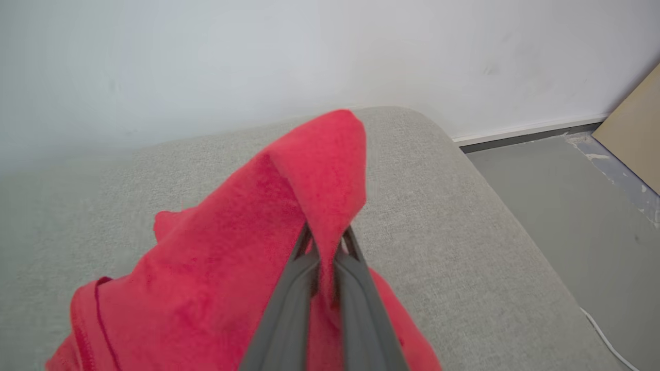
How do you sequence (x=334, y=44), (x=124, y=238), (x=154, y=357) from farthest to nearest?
(x=334, y=44) > (x=124, y=238) > (x=154, y=357)

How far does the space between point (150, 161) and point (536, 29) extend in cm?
70.0

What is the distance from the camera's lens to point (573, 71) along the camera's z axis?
0.585m

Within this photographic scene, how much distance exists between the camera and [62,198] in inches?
10.27

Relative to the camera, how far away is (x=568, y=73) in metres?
0.590

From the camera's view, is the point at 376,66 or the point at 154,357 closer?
the point at 154,357

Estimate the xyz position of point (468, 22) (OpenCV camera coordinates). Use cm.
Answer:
(25.0, -29.1, 44.2)

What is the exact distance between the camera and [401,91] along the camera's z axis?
53.3cm

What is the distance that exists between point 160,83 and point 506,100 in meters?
0.754

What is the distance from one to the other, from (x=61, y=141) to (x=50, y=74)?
0.464 feet

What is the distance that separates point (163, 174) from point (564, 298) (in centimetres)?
39.8

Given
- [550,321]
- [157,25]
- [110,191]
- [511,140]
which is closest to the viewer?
[550,321]

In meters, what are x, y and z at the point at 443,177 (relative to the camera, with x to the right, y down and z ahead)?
(0.128, -0.009, 0.284)

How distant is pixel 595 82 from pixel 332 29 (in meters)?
0.741

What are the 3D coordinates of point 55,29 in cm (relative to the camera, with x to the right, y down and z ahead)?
(-37.3, -21.4, 32.0)

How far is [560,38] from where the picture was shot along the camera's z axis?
0.502 meters

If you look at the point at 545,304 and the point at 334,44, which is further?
the point at 334,44

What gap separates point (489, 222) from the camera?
0.810 feet

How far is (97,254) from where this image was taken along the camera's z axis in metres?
0.215

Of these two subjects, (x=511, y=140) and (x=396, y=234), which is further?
(x=511, y=140)

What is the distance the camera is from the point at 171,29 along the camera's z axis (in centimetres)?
35.7

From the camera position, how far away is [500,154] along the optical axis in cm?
81.3

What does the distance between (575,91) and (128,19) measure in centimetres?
99.4
